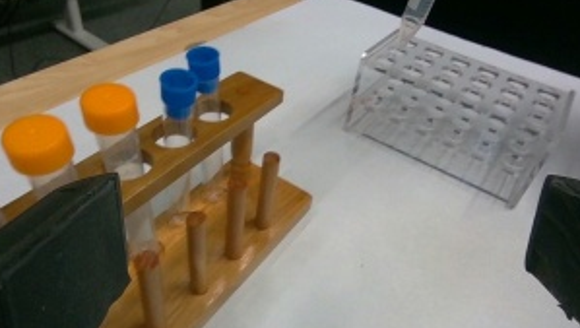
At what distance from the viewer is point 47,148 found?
138mm

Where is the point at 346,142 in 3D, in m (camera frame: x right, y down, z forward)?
(0.049, -0.019, 0.370)

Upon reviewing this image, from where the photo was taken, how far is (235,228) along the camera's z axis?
0.23m

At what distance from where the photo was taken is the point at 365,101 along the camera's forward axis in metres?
0.36

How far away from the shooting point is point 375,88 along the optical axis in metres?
0.35

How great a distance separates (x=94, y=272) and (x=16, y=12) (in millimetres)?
2179

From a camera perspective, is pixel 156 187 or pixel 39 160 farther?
pixel 156 187

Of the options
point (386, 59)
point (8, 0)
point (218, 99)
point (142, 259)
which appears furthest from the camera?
point (8, 0)

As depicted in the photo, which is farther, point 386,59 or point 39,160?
point 386,59

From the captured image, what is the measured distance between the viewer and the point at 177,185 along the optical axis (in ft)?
0.77

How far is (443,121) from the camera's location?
33.2cm

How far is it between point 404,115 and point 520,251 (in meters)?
0.13

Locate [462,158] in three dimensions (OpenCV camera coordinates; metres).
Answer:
(0.142, -0.005, 0.348)

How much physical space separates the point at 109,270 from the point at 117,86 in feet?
0.35

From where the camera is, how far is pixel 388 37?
337mm

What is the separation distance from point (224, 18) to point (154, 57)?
14.5 centimetres

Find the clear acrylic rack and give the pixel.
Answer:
[458,117]

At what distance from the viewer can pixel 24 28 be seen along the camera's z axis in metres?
1.70
